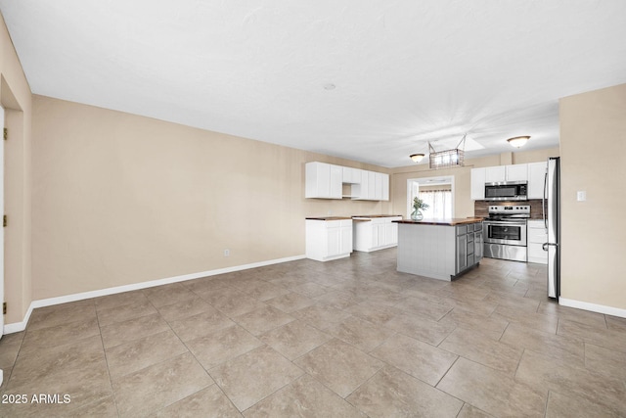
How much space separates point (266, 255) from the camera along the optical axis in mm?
5258

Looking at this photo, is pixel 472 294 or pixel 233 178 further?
pixel 233 178

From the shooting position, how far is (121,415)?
147 cm

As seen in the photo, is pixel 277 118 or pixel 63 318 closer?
pixel 63 318

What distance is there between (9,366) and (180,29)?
284 centimetres

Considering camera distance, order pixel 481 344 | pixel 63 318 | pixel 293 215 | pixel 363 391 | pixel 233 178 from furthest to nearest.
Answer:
1. pixel 293 215
2. pixel 233 178
3. pixel 63 318
4. pixel 481 344
5. pixel 363 391

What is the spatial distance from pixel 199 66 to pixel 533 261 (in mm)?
6983

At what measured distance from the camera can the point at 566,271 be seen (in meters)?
3.09

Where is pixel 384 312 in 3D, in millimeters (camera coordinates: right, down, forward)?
(808, 1165, 2895)

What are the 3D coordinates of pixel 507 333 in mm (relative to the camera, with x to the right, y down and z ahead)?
(1824, 1167, 2420)

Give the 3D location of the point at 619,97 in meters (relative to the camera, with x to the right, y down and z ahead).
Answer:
(3.34, -1.21, 2.80)

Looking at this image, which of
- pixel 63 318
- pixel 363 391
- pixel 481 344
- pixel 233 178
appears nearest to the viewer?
pixel 363 391

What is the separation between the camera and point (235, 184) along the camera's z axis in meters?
4.80

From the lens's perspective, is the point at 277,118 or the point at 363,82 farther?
the point at 277,118

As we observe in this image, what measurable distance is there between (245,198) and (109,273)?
2.34 meters

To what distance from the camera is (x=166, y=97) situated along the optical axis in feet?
10.4

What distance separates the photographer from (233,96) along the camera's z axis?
3145mm

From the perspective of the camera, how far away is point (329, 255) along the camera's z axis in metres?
5.62

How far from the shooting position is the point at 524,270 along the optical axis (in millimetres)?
4801

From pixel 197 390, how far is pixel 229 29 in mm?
2579

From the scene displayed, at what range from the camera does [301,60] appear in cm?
239

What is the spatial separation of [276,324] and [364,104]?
9.41 feet

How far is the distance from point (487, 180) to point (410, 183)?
2329 mm
